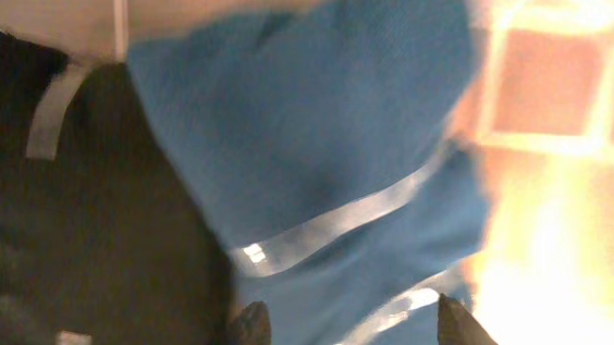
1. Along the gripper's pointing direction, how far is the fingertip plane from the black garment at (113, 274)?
5.5 centimetres
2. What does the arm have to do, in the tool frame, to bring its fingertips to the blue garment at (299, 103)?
left 1.8 centimetres, up 4.0 centimetres, forward 9.2 centimetres
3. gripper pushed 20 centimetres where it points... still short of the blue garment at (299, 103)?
no
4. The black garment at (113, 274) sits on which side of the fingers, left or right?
left
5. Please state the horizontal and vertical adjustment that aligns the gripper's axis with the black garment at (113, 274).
left 10.1 centimetres, down 2.8 centimetres
